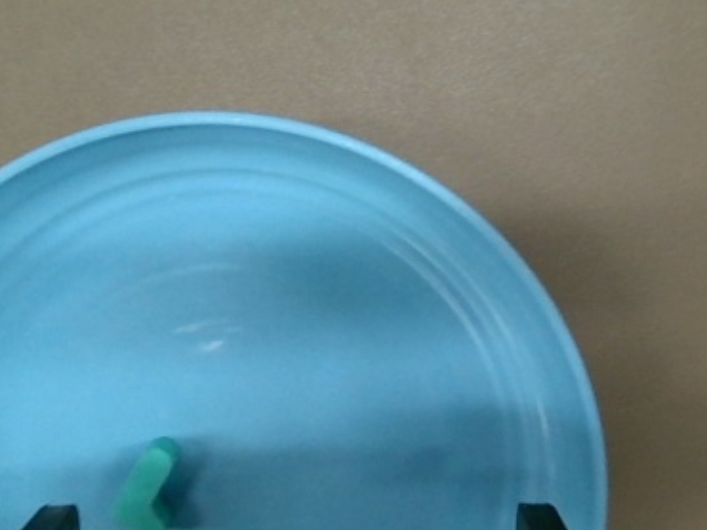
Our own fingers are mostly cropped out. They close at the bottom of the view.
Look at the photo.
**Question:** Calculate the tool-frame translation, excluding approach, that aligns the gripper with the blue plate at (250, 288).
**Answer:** left: 1.5 cm; up: 4.6 cm

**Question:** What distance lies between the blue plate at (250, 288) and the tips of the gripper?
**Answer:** approx. 6.1 cm

